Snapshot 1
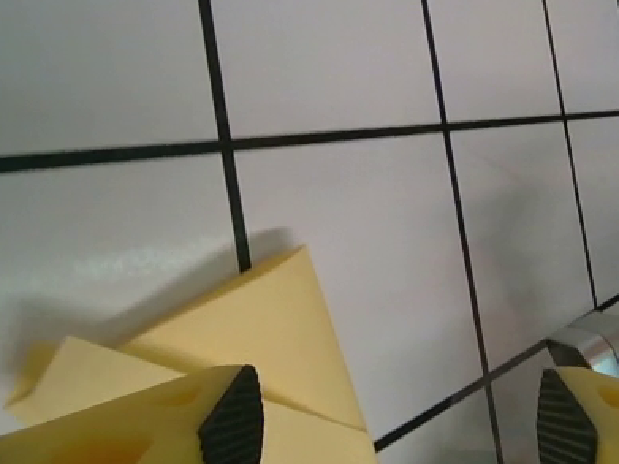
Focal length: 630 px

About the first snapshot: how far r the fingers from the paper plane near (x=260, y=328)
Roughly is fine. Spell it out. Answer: Three inches.
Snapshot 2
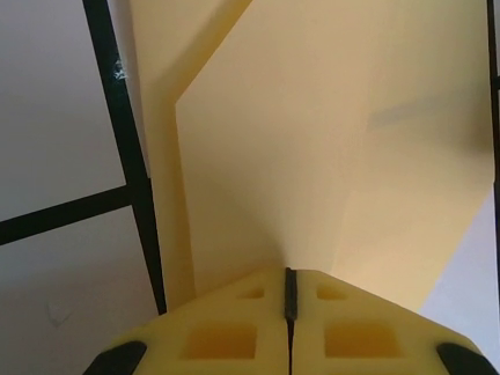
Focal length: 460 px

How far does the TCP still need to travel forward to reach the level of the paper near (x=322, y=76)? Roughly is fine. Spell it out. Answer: One inch.
